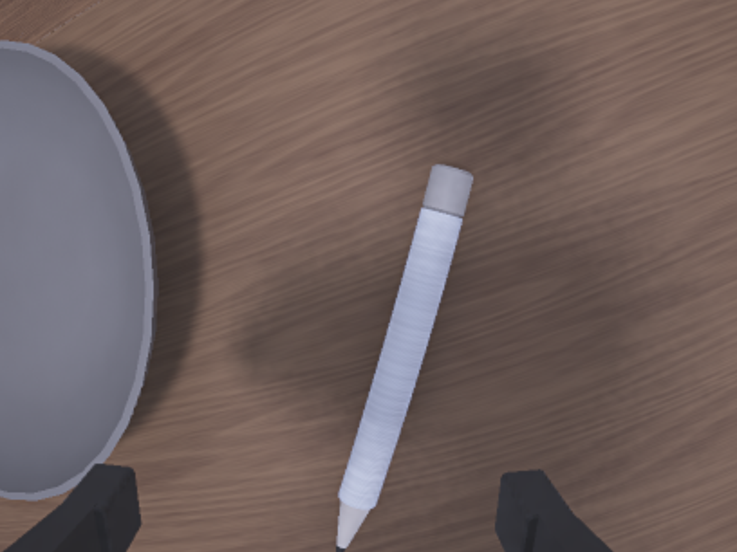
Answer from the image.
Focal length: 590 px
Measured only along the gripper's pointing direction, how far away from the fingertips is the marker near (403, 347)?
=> 6 centimetres
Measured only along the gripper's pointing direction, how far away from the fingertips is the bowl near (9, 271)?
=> 12 centimetres
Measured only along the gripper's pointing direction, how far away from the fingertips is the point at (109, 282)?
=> 10 centimetres
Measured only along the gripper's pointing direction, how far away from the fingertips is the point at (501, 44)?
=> 8 centimetres
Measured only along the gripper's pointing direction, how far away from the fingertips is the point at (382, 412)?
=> 6 centimetres
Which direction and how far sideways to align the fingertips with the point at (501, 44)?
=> 6 centimetres to the right
